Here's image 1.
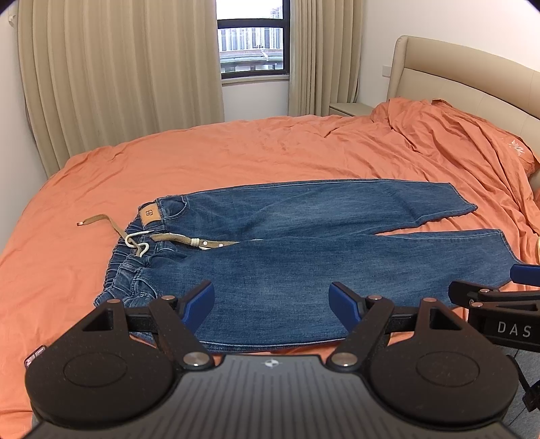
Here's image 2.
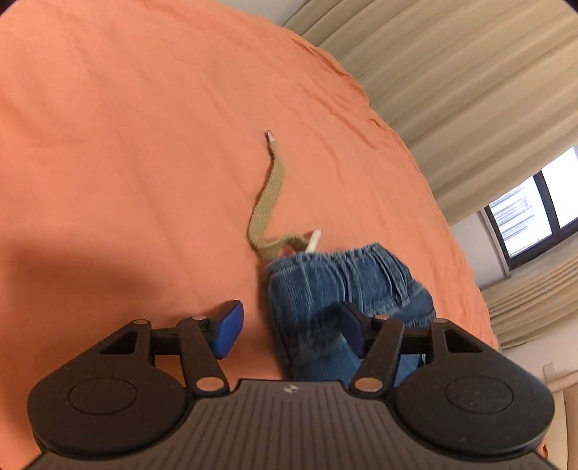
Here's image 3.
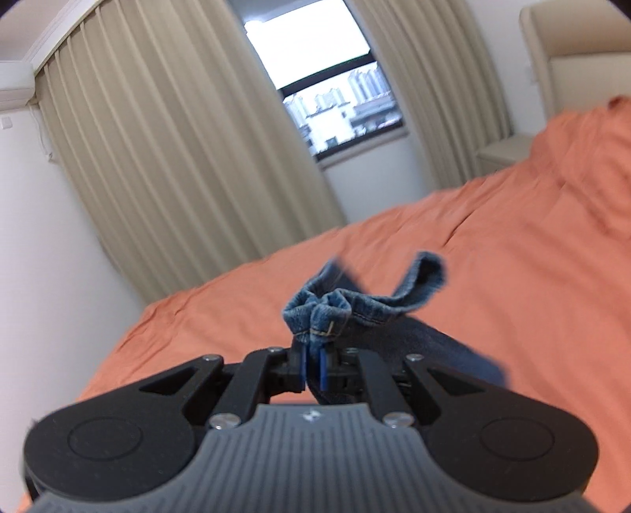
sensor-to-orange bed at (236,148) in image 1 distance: 33.2 inches
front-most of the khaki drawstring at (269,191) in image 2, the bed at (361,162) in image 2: the khaki drawstring
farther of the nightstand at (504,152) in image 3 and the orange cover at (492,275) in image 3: the nightstand
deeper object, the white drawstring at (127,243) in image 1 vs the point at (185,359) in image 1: the white drawstring at (127,243) in image 1
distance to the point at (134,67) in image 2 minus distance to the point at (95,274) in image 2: 2.2 inches
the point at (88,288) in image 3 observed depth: 51.9 inches
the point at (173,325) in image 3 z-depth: 33.3 inches
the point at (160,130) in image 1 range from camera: 56.3 inches
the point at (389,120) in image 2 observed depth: 44.4 inches
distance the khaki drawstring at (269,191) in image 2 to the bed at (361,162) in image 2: 9.1 inches
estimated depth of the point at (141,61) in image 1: 44.8 inches
